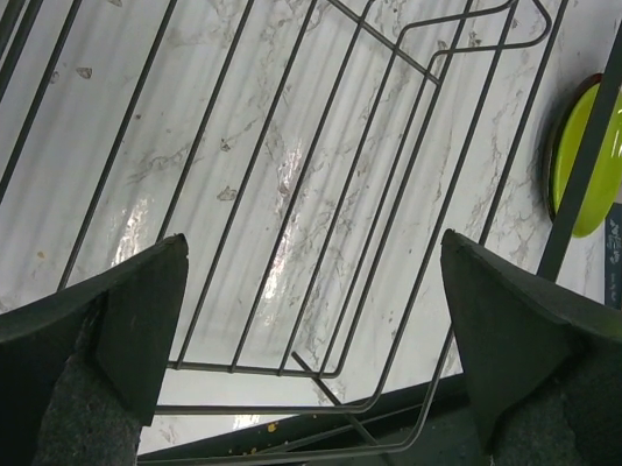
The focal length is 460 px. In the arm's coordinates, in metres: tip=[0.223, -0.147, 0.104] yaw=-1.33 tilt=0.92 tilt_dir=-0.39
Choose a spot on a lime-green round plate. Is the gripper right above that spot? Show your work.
Lime-green round plate: at (607, 177)
Where the gripper would land: (194, 199)
Gap right in the picture ≈ 0.439 m
Gap up in the picture ≈ -0.029 m (as if seen from straight overhead; perspective puts the point's pixel above the landing spot)
Picture right, in the arm's axes = (cos(yaw), sin(yaw)) = (cos(-1.33), sin(-1.33)) = (0.238, -0.971)
Picture up, in the arm's axes = (-sin(yaw), cos(yaw)) = (0.971, 0.238)
Move = gap right × picture right + gap up × picture up = 0.439 × (0.238, -0.971) + (-0.029) × (0.971, 0.238) = (0.076, -0.433) m
New position = tip + move = (0.223, -0.147) + (0.076, -0.433) = (0.299, -0.580) m
Distance to move = √(0.076² + (-0.433)²) = 0.440 m
Lined up (within 0.02 m)? 0.440 ≥ 0.02, so no
